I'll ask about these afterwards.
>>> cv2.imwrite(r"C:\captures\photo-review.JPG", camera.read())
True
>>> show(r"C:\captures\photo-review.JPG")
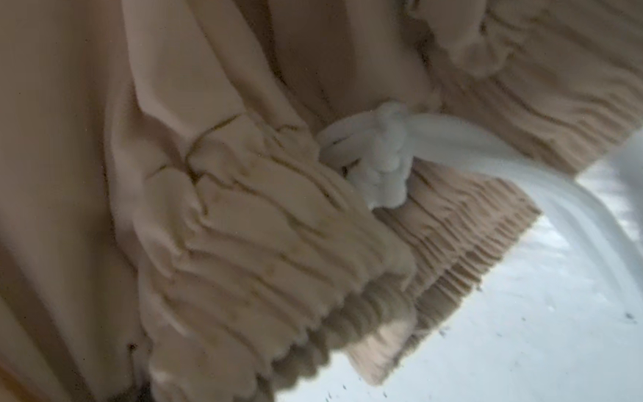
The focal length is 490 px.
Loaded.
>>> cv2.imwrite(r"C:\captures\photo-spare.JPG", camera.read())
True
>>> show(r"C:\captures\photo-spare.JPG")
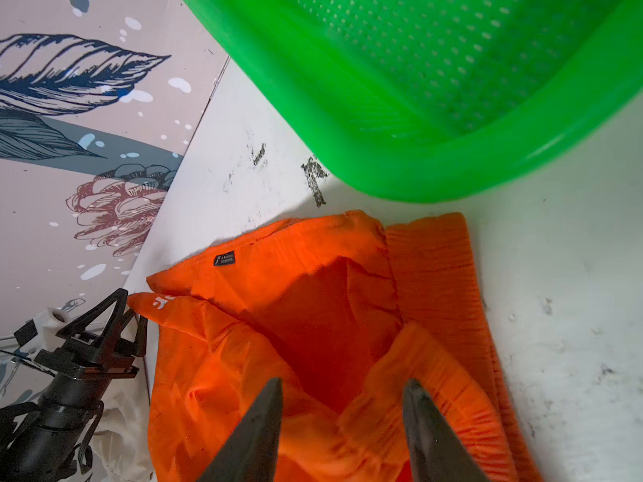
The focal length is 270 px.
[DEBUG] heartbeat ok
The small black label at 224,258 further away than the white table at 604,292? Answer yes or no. yes
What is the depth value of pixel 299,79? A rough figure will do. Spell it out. thirteen centimetres
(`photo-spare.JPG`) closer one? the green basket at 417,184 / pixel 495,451 the green basket at 417,184
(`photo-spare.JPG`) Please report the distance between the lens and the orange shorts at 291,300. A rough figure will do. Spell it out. twenty-five centimetres
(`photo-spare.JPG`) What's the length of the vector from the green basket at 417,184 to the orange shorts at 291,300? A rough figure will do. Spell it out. nineteen centimetres
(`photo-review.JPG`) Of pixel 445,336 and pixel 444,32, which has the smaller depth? pixel 444,32
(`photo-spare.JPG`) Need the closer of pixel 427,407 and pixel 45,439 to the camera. pixel 427,407
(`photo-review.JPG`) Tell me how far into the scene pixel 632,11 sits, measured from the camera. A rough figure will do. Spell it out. ten centimetres
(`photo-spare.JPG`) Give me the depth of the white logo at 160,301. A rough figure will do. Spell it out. forty-one centimetres
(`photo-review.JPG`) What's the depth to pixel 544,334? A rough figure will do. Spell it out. seventeen centimetres
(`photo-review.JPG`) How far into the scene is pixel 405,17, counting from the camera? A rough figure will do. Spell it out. eleven centimetres
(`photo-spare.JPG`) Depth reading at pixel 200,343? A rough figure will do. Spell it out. thirty-nine centimetres
